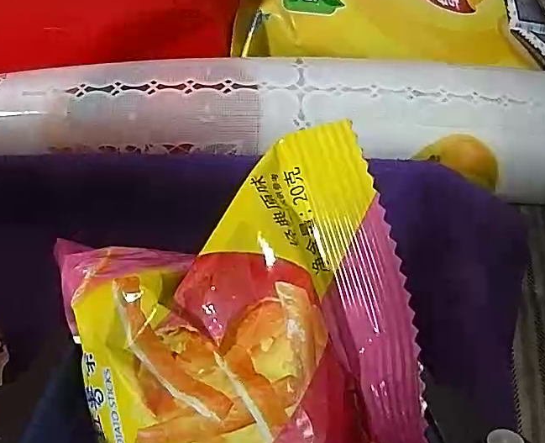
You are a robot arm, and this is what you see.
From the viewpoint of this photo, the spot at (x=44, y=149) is 18.5 cm away.
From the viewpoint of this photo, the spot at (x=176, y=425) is 8.7 cm away.
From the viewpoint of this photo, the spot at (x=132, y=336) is 9.2 cm away.
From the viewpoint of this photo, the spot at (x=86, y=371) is 9.4 cm away.
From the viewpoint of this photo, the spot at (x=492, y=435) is 7.9 cm away.
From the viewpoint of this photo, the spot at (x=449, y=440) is 7.9 cm away.
